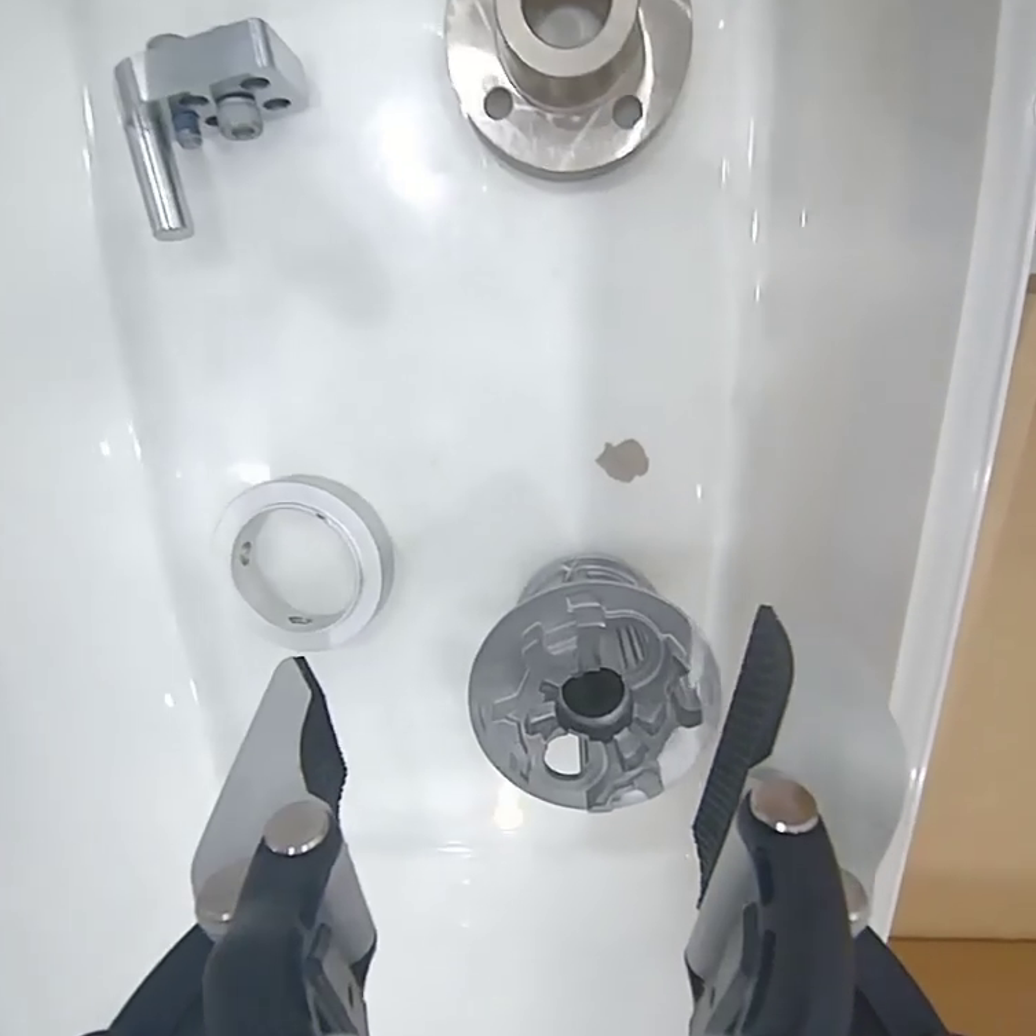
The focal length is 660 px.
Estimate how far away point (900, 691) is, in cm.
11.5
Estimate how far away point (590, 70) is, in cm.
14.0
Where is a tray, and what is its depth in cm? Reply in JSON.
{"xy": [977, 310], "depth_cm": 9.4}
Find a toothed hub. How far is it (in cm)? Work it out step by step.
Position in the image: (592, 724)
Endpoints: (502, 619), (688, 767)
Span in pixels = sqrt((688 - 502)**2 + (767 - 619)**2) = 238 px
Physical span ~ 5.9 cm
Depth = focal length * physical span / span in pixels = 660 * 5.9 / 238 = 16.4 cm
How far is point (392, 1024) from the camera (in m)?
0.274
